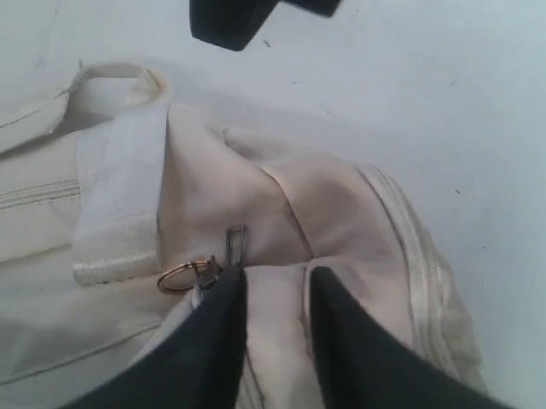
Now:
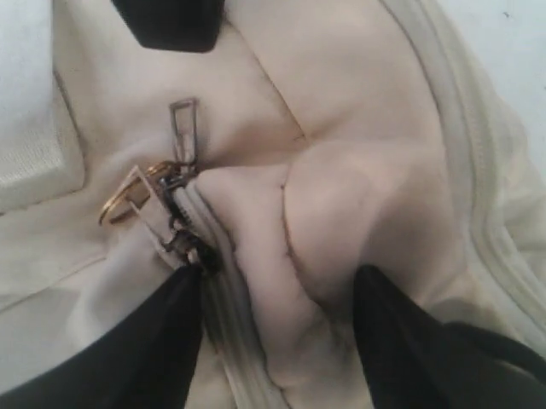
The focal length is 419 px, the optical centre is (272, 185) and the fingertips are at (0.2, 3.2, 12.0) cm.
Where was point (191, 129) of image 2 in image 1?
[240, 244]
